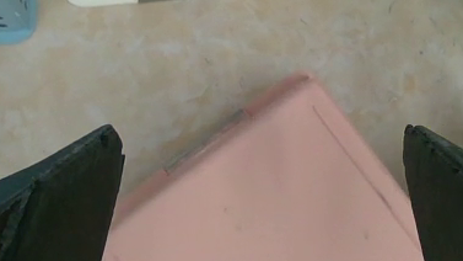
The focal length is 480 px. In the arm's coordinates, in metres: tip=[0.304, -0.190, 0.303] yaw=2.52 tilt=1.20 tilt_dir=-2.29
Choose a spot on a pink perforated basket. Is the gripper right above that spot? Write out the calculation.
Pink perforated basket: pixel (279, 249)
Spot straight below the gripper: (207, 189)
Offset right in the picture ≈ 0.048 m
Offset up in the picture ≈ -0.037 m
Picture right, in the arm's axes = (cos(yaw), sin(yaw)) = (cos(2.52), sin(2.52)) = (-0.813, 0.582)
Picture up, in the arm's axes = (-sin(yaw), cos(yaw)) = (-0.582, -0.813)
Move = offset right · picture right + offset up · picture up = 0.048 · (-0.813, 0.582) + (-0.037) · (-0.582, -0.813) = (-0.017, 0.058) m
Target = tip + move = (0.304, -0.190) + (-0.017, 0.058) = (0.287, -0.132) m
Length of the move = √((-0.017)² + 0.058²) = 0.060 m
Lined up (within 0.02 m)? 0.060 ≥ 0.02, so no
